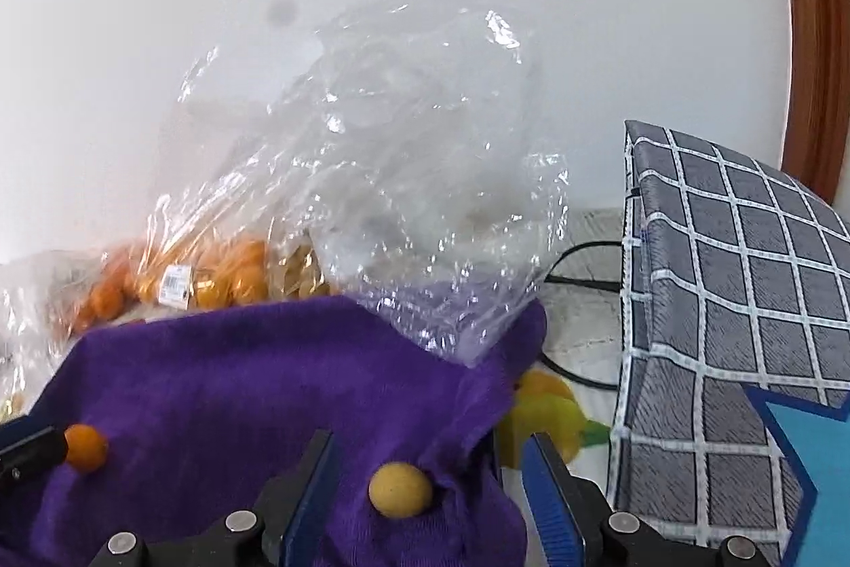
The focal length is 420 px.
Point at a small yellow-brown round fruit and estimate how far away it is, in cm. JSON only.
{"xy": [401, 493], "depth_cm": 15.7}
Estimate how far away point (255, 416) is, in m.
0.22
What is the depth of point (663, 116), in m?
0.32
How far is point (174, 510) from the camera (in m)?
0.18
